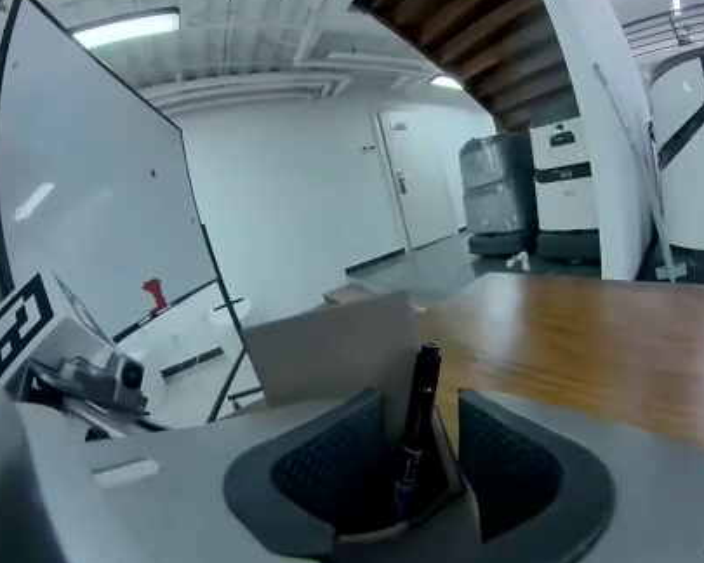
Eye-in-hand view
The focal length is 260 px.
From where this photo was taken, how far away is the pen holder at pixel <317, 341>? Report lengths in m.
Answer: 0.12 m
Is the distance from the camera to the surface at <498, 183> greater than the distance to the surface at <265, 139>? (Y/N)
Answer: N
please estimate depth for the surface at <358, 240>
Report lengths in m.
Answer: 3.18 m
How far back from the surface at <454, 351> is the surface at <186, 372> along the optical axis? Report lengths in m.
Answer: 2.19 m
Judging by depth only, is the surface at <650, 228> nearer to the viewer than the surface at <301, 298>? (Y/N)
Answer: Y
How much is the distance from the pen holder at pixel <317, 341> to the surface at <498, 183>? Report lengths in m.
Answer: 2.15 m
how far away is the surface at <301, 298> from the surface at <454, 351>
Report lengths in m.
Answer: 2.77 m
